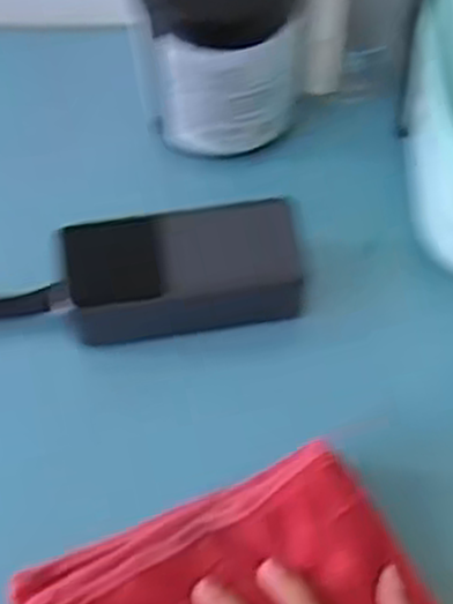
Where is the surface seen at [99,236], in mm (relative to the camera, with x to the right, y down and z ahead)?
(-66, -35, 487)

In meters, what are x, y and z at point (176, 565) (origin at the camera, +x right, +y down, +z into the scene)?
(-0.023, 0.125, 0.439)

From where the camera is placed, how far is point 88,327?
1.572 ft

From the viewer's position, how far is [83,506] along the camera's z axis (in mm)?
1301

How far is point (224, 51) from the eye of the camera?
486mm

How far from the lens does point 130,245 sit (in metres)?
0.485

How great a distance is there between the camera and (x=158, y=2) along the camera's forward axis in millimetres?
473

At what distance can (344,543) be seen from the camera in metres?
0.434

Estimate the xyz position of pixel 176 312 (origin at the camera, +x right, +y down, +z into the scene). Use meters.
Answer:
(-0.026, 0.005, 0.485)

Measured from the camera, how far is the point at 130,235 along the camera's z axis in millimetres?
487

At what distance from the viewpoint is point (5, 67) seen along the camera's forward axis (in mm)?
865

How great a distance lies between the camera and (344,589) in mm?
430

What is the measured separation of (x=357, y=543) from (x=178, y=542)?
0.282ft
